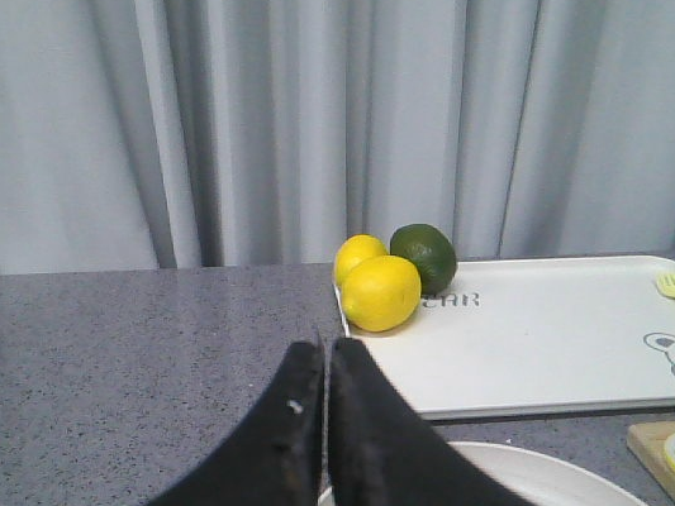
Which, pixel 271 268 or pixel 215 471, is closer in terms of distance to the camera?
pixel 215 471

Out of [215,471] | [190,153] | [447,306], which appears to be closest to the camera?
[215,471]

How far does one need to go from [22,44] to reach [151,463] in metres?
0.458

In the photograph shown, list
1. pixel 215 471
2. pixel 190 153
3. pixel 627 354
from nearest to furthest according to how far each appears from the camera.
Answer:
pixel 215 471 → pixel 627 354 → pixel 190 153

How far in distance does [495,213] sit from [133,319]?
1.394 feet

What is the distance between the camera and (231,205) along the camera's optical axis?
72.4 centimetres

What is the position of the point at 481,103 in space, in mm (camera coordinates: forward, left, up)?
(699, -162, 169)

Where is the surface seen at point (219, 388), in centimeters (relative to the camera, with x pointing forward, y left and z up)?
(48.9, 9.2, -10.7)

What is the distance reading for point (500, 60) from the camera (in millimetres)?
676

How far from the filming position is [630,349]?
1.754 feet

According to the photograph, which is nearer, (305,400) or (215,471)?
(215,471)

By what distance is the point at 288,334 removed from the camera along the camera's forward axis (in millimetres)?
571

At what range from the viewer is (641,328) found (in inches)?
22.48

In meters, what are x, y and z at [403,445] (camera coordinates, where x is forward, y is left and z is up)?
(0.080, -0.008, -0.024)

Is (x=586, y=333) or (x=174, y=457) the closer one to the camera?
(x=174, y=457)

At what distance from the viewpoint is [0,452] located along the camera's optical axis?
42.1 cm

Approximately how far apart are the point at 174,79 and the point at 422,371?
0.409 meters

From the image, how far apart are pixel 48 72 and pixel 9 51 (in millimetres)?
44

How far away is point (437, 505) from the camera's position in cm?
6.6

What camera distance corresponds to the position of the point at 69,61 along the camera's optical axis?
0.636 meters

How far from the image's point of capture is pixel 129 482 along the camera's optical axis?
15.45 inches

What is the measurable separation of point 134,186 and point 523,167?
17.71 inches

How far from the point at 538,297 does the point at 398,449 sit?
0.590 m
